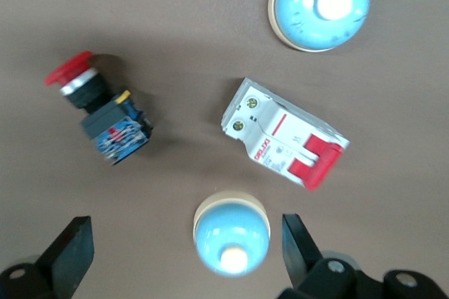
How broad is the blue bell in centimetres? Number only.

6.1

Which one is more in the foreground, the blue bell or the circuit breaker?

circuit breaker

